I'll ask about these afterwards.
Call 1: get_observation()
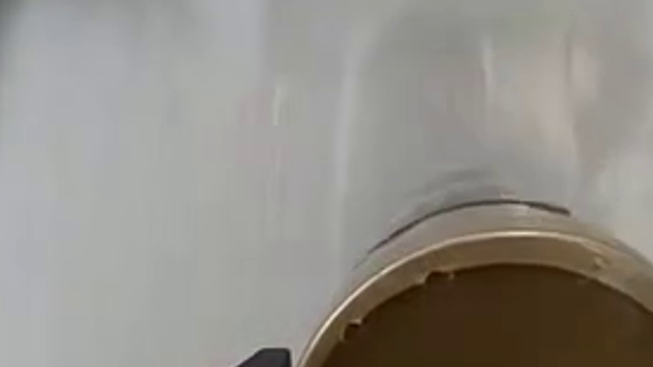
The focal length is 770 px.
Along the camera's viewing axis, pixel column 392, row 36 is 0.29 metres out.
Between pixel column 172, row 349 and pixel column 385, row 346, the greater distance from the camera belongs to pixel column 172, row 349.
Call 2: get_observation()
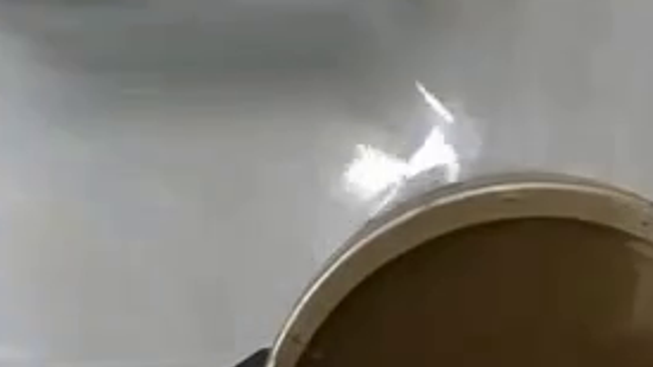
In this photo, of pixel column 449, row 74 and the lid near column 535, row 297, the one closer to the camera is the lid near column 535, row 297.
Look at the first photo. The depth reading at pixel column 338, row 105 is 0.29 metres.
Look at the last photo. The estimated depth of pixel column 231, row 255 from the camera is 0.33 metres.
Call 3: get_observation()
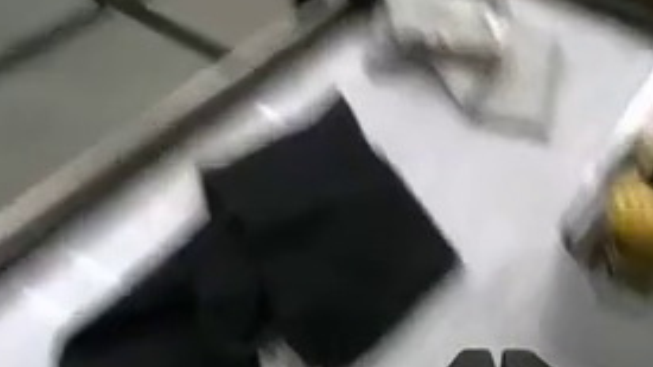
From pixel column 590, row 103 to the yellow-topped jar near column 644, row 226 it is 0.28 metres.
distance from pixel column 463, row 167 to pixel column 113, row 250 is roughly 0.26 metres
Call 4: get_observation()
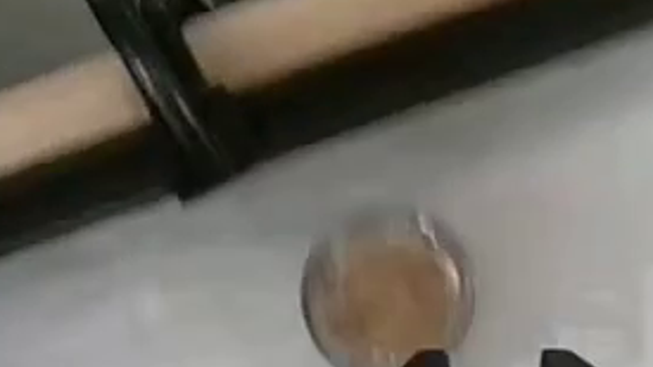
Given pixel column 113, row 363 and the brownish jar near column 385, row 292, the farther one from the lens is pixel column 113, row 363.
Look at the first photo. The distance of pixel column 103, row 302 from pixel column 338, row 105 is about 0.12 metres.
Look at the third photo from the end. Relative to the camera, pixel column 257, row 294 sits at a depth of 0.32 metres.
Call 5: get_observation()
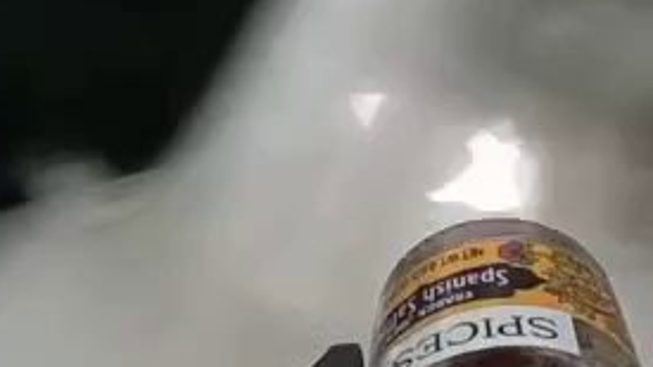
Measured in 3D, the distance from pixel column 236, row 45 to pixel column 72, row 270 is 0.11 metres.
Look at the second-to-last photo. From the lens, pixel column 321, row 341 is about 0.18 metres away.
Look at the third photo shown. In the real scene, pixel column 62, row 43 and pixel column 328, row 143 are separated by 1.91 metres, point to point.
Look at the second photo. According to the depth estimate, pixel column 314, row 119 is 0.33 metres from the camera.
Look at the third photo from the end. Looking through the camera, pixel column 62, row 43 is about 2.28 metres away.
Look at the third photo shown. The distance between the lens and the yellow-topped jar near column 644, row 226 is 0.40 metres.
